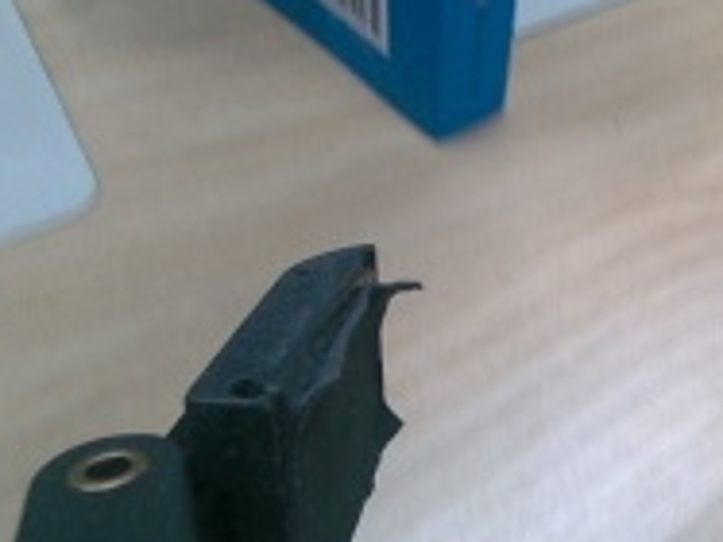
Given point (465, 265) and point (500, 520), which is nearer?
point (500, 520)

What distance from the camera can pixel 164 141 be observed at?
26.0 centimetres

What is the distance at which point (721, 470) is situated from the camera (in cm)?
18.8

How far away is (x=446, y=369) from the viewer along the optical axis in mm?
209

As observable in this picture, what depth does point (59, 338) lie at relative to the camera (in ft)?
0.720

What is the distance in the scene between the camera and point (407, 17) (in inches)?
9.13

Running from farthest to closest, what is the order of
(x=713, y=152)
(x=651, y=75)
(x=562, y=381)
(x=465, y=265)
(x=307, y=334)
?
(x=651, y=75)
(x=713, y=152)
(x=465, y=265)
(x=562, y=381)
(x=307, y=334)

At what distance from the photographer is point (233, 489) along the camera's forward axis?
7.1 centimetres

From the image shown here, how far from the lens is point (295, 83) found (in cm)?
27.4

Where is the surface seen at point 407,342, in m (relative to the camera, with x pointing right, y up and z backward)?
(0.013, -0.018, -0.214)

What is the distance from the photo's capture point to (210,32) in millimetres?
291

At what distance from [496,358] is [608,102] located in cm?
10.7

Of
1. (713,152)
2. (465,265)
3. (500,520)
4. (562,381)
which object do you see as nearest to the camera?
(500,520)

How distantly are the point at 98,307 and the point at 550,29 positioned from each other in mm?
175

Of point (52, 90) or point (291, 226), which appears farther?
point (52, 90)

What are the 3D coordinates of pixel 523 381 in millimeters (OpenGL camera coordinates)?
(41, -27, -205)

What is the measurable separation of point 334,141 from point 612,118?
89 mm

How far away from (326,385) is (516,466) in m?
0.128

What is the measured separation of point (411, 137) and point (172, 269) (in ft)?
0.263

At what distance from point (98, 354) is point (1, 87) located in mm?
103

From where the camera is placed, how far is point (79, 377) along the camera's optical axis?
0.698ft

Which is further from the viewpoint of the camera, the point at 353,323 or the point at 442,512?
the point at 442,512

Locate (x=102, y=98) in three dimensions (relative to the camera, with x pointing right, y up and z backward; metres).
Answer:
(-0.076, 0.052, -0.271)
